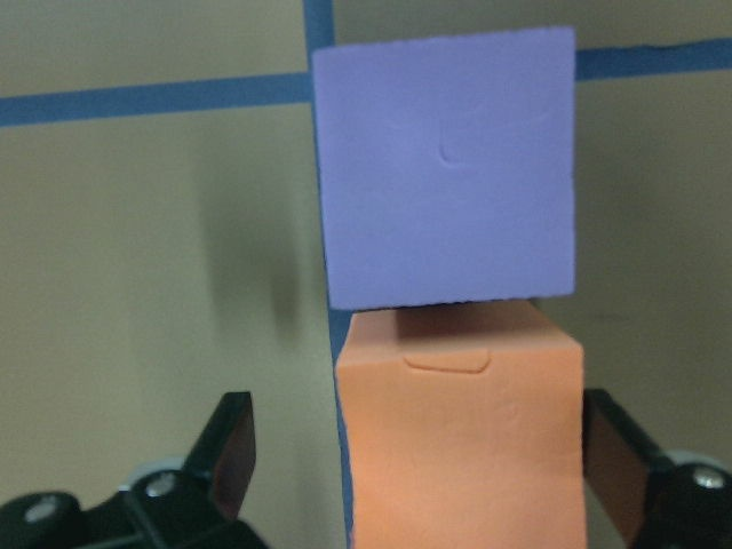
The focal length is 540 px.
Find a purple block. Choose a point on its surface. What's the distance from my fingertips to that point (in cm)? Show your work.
Where the fingertips would meet: pixel (413, 402), depth ≈ 15.9 cm
Purple block: pixel (446, 132), depth ≈ 12.5 cm
Ahead = object depth − fingertip depth = 12.5 − 15.9 = -3.4 cm
Right of the fingertips ≈ 0.5 cm
Down from the fingertips ≈ -7.1 cm
Straight-line distance = √(ahead² + right² + down²) = √((-3.4)² + 0.5² + (-7.1)²) = 7.9 cm
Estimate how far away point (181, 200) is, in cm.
19.2
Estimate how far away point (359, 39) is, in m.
0.18
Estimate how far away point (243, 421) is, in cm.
13.3
